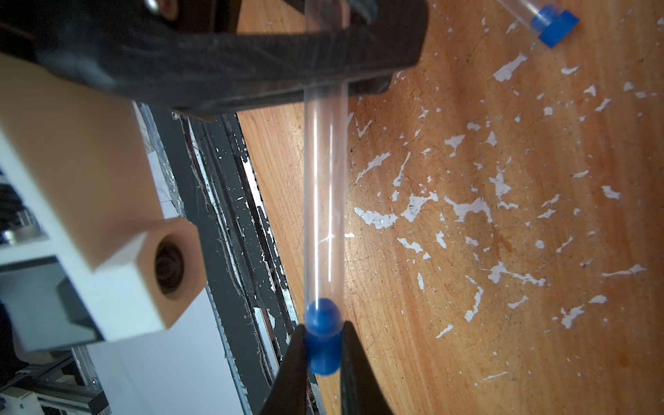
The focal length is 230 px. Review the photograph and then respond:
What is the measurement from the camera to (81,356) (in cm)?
47.2

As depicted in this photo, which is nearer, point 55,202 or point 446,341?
point 55,202

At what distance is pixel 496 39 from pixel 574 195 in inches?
4.54

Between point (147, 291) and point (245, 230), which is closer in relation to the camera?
point (147, 291)

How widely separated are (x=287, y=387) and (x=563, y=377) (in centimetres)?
24.7

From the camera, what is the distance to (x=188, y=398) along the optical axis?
0.367 metres

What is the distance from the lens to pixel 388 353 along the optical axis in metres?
0.232

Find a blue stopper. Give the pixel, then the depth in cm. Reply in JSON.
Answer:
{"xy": [323, 354], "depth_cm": 7.9}

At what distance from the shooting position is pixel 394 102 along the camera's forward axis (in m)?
0.190

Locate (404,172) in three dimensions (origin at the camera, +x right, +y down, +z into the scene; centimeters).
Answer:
(6.8, -2.4, 19.7)

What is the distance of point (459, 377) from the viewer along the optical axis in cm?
21.2

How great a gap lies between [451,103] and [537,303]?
15.9 cm

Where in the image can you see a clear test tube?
(325, 197)

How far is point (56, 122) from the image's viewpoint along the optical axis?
1.95 inches

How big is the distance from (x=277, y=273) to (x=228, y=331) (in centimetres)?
11.6

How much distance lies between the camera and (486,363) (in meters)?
0.202

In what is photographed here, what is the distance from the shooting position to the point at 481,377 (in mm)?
205

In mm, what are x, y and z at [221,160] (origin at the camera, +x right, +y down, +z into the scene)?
(-118, -44, 264)

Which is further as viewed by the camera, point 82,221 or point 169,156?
point 169,156
